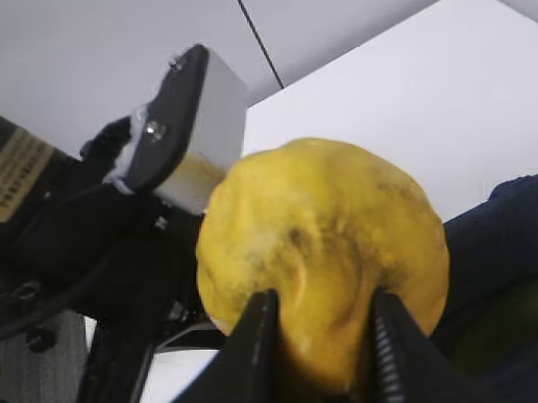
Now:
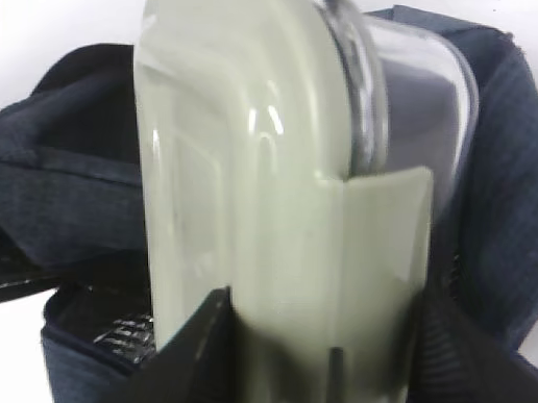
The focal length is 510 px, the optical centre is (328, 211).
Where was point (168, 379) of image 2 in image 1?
on the gripper
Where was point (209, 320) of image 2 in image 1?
on the gripper
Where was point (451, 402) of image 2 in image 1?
on the gripper
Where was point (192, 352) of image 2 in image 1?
on the gripper
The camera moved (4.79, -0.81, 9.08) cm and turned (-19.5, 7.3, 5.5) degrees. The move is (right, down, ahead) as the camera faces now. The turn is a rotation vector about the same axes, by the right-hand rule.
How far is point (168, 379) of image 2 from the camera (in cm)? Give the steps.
Match in image 1: it moves with the camera, so can't triangulate
Estimated depth ≈ 7.8 cm
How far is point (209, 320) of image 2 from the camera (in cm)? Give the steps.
Match in image 1: it moves with the camera, so can't triangulate
Estimated depth ≈ 9.6 cm
